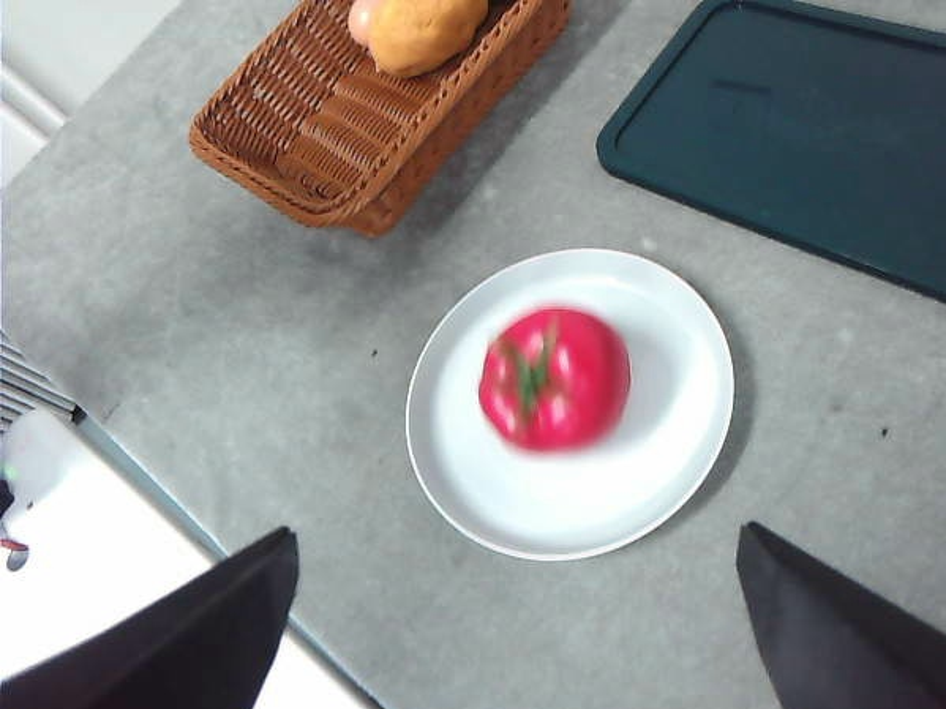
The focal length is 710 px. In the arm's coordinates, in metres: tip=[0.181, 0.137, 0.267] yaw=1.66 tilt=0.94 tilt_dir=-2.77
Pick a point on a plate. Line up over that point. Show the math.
Plate: pixel (664, 460)
Spot straight below the gripper: (704, 696)
Error right in the picture: about -0.006 m
Error up in the picture: about 0.112 m
Picture right, in the arm's axes = (cos(yaw), sin(yaw)) = (cos(1.66), sin(1.66)) = (-0.089, 0.996)
Picture up, in the arm's axes = (-sin(yaw), cos(yaw)) = (-0.996, -0.089)
Move = error right * picture right + error up * picture up = -0.006 * (-0.089, 0.996) + 0.112 * (-0.996, -0.089) = (-0.111, -0.016) m
Goal = tip + move = (0.181, 0.137) + (-0.111, -0.016) = (0.070, 0.121) m
Length of the move = sqrt((-0.111)^2 + (-0.016)^2) = 0.112 m
Lined up already (within 0.02 m)? 0.112 >= 0.02, so no
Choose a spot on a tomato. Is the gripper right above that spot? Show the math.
Tomato: pixel (553, 381)
Spot straight below the gripper: (704, 696)
Error right in the picture: about -0.047 m
Error up in the picture: about 0.134 m
Picture right, in the arm's axes = (cos(yaw), sin(yaw)) = (cos(1.66), sin(1.66)) = (-0.089, 0.996)
Picture up, in the arm's axes = (-sin(yaw), cos(yaw)) = (-0.996, -0.089)
Move = error right * picture right + error up * picture up = -0.047 * (-0.089, 0.996) + 0.134 * (-0.996, -0.089) = (-0.129, -0.059) m
Goal = tip + move = (0.181, 0.137) + (-0.129, -0.059) = (0.052, 0.078) m
Length of the move = sqrt((-0.129)^2 + (-0.059)^2) = 0.142 m
Lined up (within 0.02 m)? 0.142 >= 0.02, so no
